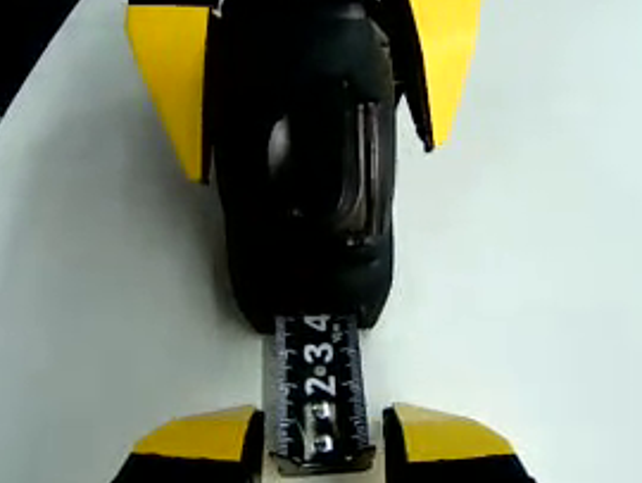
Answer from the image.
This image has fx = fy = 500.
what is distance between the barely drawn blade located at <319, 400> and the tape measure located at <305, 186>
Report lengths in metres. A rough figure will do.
About 0.05 metres apart.
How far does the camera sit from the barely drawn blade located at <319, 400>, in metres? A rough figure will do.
It's about 0.12 metres away.
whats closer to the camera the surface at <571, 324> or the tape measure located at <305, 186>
Pretty sure it's the tape measure located at <305, 186>.
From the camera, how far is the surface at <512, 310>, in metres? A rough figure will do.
Depth: 0.15 metres.
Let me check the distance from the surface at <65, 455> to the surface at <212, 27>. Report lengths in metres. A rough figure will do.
It comes to 0.13 metres.
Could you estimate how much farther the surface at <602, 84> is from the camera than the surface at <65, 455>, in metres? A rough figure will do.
Around 0.10 metres deeper.
